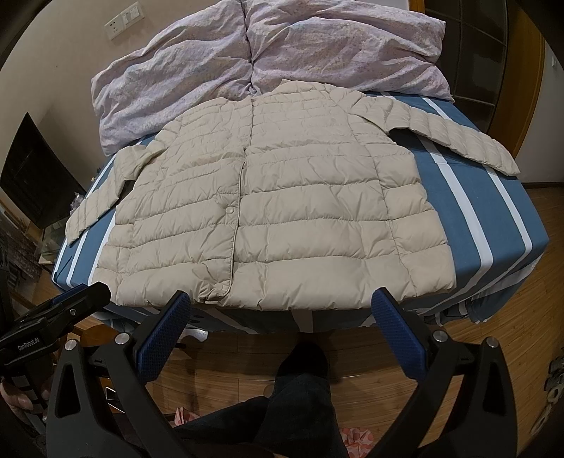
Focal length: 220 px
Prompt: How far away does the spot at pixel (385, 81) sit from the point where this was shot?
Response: 424 millimeters.

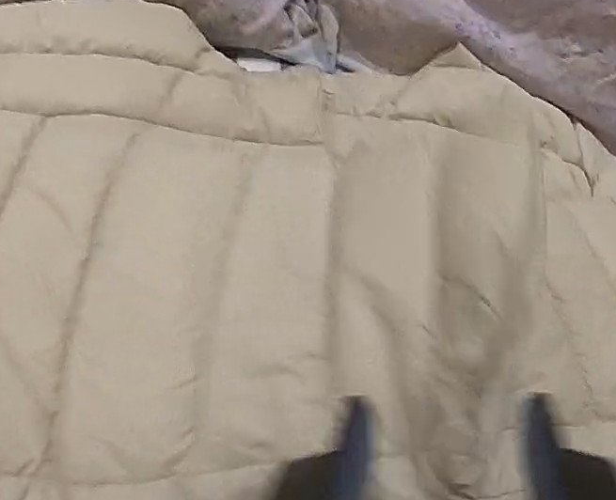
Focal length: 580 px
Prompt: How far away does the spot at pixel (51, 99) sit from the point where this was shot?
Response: 254 millimeters.

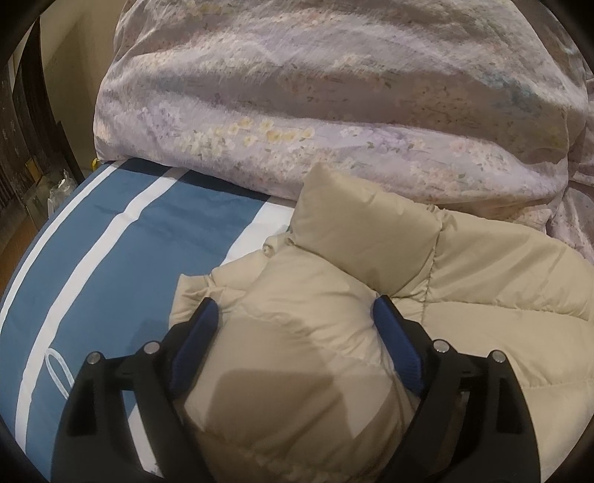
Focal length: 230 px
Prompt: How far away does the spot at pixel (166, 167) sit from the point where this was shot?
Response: 221 millimeters.

